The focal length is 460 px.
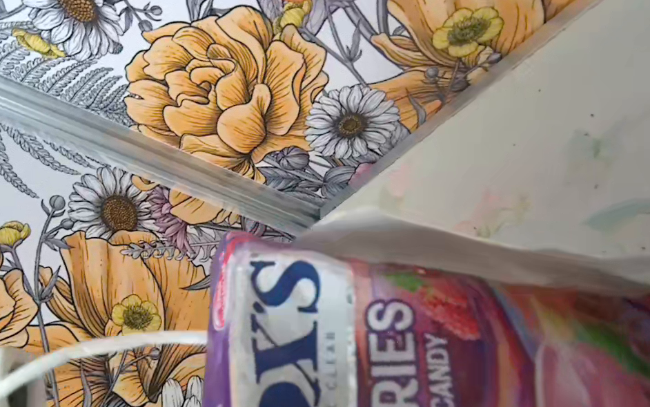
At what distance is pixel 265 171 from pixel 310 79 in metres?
0.183

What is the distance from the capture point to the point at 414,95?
623 mm

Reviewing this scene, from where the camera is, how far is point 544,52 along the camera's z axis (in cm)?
51.4

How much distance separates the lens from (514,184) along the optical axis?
1.583 ft

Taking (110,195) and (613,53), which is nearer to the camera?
(613,53)

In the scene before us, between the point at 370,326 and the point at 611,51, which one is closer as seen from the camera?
the point at 370,326

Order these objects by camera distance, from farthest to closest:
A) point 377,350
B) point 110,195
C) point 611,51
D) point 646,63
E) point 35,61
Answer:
point 110,195
point 35,61
point 611,51
point 646,63
point 377,350

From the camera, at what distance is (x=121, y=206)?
2.050 ft

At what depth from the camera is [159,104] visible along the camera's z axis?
622 mm

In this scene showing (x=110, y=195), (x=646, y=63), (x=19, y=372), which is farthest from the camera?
(x=110, y=195)

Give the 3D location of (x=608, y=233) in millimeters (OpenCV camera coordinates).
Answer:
(206, 25, 398)

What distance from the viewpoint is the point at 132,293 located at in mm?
579

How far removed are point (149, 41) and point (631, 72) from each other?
1.513ft

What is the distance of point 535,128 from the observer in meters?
0.489

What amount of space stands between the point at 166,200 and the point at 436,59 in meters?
0.396

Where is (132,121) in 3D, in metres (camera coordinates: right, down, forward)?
(-0.277, -0.108, 0.645)

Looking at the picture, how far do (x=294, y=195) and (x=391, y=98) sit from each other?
9.15 inches

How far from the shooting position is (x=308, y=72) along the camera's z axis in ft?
1.930

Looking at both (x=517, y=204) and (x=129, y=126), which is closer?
(x=517, y=204)

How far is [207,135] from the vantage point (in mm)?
669

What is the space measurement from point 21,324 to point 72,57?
1.029 ft

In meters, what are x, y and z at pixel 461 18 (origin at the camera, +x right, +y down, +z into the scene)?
(0.131, -0.171, 0.542)

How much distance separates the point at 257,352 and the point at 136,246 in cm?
56.8
